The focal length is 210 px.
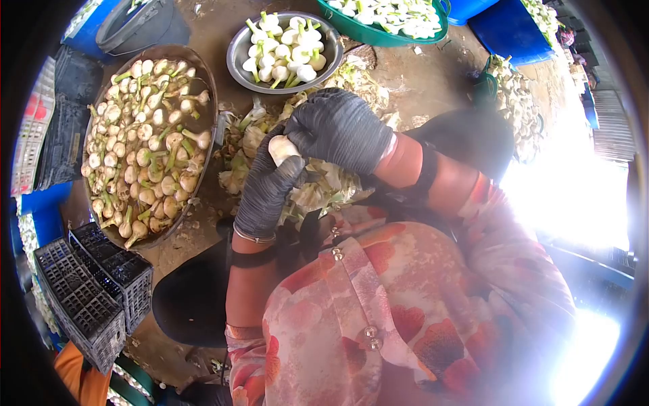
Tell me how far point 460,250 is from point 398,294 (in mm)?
109

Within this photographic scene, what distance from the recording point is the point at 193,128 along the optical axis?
44.3 cm

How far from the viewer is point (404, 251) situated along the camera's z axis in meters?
0.193

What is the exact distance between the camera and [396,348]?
0.120 metres

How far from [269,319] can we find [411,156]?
0.248 metres

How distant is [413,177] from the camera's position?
0.227 m

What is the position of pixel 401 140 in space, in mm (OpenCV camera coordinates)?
(91, -80, 231)

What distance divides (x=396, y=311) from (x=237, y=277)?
8.88 inches

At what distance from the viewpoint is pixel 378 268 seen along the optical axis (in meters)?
0.190

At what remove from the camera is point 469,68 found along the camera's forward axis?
0.665 meters

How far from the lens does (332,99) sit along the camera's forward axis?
8.22 inches

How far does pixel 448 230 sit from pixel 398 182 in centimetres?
10.0

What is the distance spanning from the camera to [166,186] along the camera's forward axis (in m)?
0.449

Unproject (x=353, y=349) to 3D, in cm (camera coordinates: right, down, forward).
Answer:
(2.2, 11.6, 14.1)

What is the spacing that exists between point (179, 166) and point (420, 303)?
1.924ft

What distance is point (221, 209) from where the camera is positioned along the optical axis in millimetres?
636

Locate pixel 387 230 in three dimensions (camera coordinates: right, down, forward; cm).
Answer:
(6.8, 2.7, 22.3)
